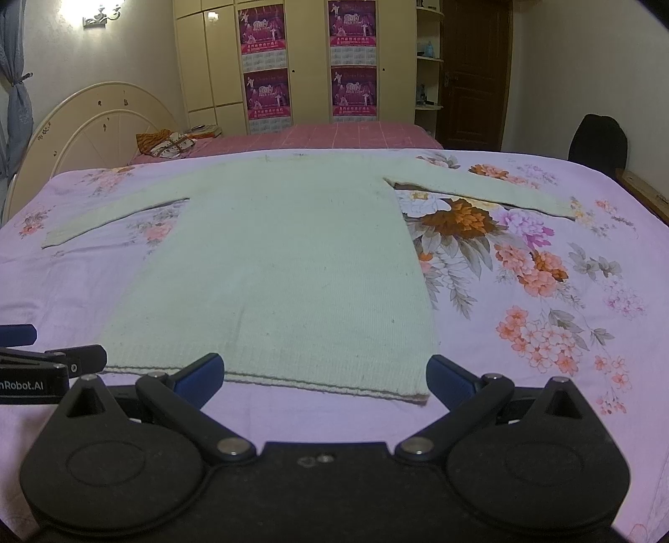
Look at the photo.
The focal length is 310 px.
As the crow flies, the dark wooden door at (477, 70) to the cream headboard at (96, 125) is 3.43 m.
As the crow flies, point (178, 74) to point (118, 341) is 2.91 m.
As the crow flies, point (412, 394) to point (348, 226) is 0.26 m.
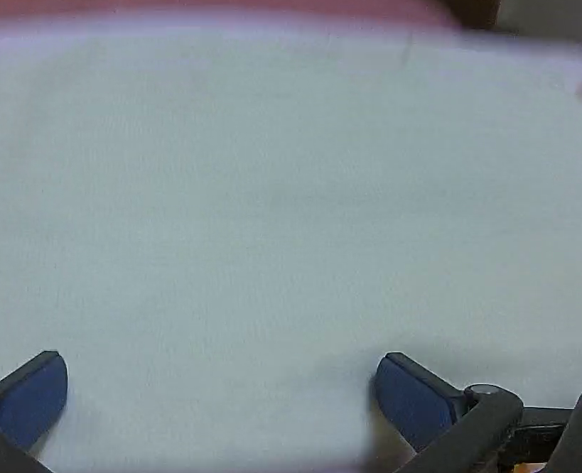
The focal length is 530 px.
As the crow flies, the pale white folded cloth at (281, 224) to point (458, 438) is 0.11 m.
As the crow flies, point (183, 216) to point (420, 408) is 0.10 m.
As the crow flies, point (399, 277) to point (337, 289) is 0.02 m.
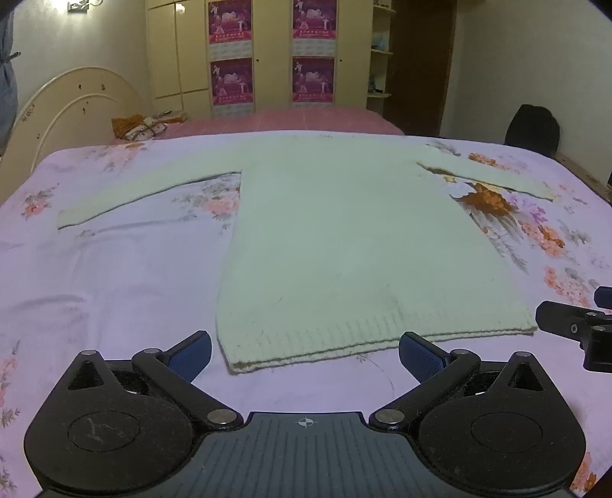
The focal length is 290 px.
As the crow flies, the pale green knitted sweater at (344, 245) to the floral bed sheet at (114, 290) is 0.29 m.
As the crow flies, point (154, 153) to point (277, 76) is 2.27 m.
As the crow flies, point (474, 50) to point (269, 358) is 3.75 m.
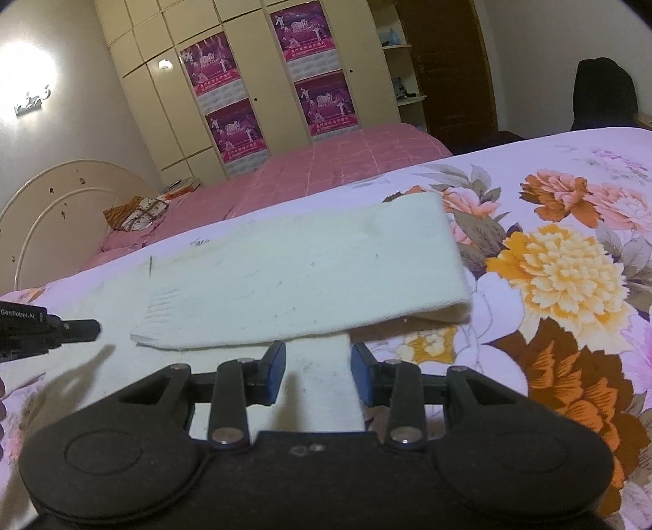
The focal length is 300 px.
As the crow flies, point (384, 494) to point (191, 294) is 0.26 m.
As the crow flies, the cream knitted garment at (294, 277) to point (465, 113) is 3.18 m.
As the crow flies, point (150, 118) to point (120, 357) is 2.65 m.
